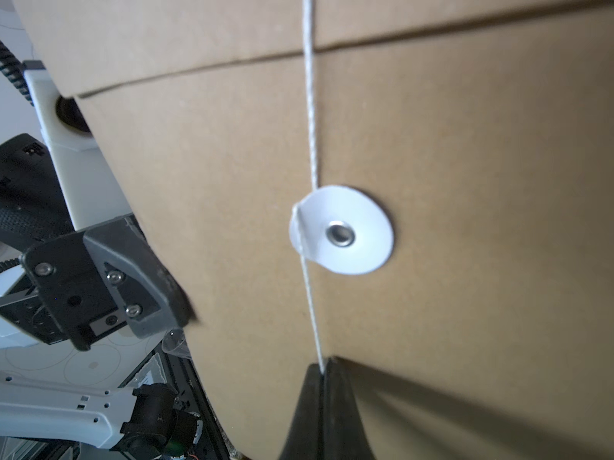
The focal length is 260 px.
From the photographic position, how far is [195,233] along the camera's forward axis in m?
0.09

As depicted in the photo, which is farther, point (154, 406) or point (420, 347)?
point (154, 406)

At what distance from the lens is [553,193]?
0.04 meters

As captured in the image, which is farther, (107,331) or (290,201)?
(107,331)

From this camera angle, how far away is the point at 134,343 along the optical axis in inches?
28.15

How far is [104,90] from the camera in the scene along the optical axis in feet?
0.26

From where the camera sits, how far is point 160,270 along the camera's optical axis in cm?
12.2

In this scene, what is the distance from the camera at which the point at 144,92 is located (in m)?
0.07

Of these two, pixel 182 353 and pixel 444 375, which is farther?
pixel 182 353

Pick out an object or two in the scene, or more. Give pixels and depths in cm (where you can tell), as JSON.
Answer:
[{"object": "string", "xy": [312, 303]}, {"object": "white disc", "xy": [341, 231], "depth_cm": 6.2}]

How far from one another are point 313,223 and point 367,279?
0.02m

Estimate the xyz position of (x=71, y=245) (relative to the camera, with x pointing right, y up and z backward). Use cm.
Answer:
(-12.5, -0.8, -14.8)

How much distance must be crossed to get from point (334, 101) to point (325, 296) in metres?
0.05

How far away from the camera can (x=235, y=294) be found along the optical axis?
96mm

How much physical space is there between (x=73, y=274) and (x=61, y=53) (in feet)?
0.38

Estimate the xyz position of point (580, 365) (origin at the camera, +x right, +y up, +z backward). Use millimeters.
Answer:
(57, -27, -50)

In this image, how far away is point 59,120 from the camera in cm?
13.0

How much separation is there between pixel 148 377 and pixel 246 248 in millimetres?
795
